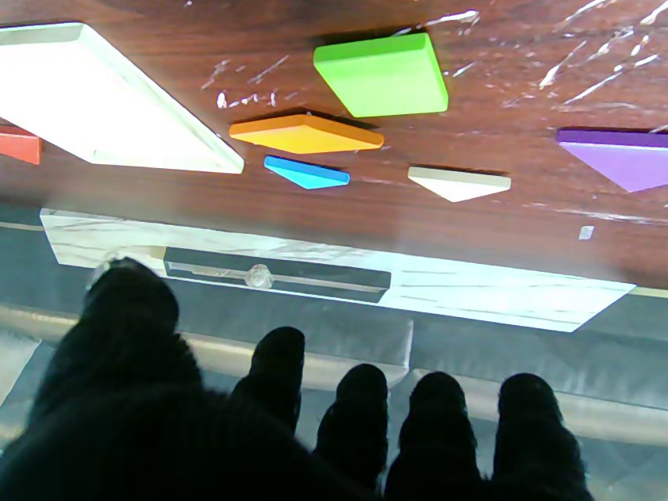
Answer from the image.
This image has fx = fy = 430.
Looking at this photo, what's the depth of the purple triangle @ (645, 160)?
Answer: 221 mm
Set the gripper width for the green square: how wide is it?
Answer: 48 mm
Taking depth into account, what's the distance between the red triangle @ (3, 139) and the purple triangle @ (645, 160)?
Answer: 459 mm
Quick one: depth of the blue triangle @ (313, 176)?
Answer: 323 mm
